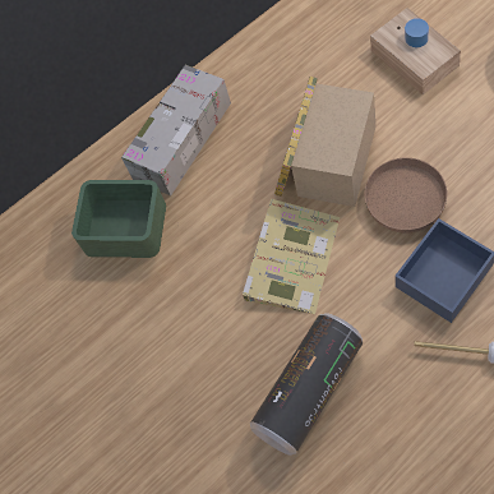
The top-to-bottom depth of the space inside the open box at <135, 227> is 0.04 m.
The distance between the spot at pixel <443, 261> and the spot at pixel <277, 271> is 0.18 m.
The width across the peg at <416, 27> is 0.03 m.
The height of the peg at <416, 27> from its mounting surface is 0.02 m.
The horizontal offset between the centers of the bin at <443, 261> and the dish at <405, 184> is 0.10 m.
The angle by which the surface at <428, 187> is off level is 0 degrees.
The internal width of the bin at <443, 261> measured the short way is 0.06 m.
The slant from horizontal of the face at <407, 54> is 1 degree.
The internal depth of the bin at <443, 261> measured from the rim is 0.03 m.
